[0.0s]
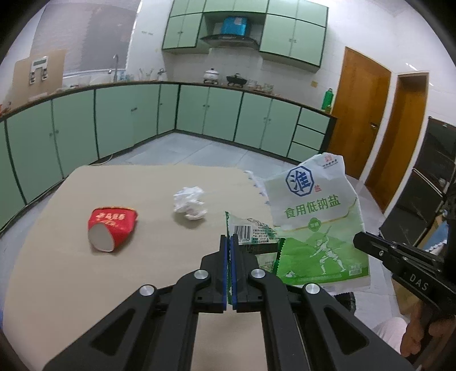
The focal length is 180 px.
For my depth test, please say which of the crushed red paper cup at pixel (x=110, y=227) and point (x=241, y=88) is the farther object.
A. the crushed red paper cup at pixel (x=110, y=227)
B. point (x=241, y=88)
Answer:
B
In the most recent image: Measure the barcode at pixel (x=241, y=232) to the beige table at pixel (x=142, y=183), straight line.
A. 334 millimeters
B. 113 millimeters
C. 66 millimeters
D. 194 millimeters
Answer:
A
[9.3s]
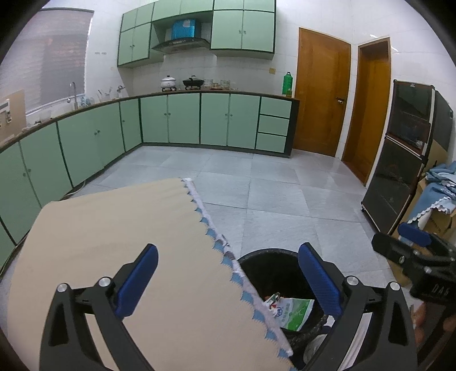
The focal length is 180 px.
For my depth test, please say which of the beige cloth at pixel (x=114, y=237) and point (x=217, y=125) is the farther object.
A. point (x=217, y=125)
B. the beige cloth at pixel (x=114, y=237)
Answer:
A
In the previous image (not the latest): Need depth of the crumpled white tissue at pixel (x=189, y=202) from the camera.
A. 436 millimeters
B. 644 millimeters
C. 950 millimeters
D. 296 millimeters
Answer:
D
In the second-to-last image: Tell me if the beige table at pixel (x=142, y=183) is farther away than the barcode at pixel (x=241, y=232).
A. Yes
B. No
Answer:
A
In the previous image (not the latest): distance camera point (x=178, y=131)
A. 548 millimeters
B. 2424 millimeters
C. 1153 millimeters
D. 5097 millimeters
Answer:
B
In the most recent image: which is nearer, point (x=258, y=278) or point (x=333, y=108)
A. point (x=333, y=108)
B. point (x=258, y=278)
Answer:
B
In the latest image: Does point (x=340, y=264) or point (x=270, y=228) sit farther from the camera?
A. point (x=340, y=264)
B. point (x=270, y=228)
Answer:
B
